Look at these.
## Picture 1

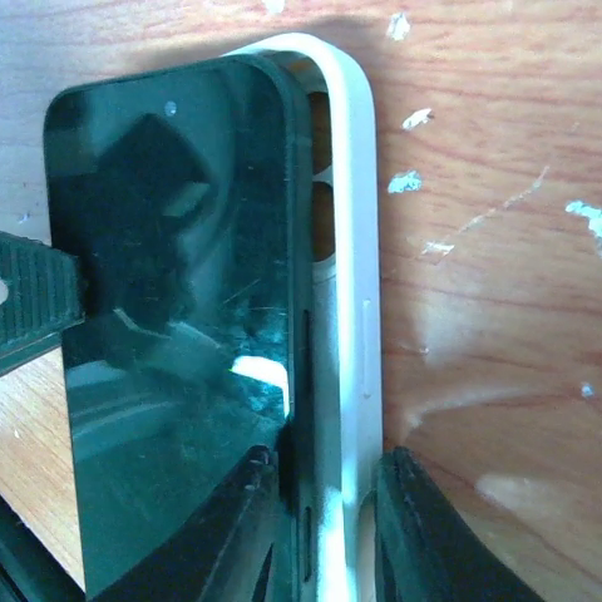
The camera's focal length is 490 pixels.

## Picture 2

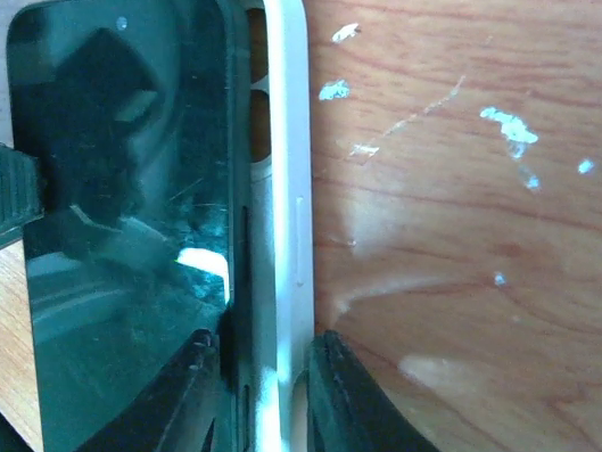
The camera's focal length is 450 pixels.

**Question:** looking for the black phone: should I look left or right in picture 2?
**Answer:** left

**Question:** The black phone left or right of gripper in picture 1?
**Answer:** left

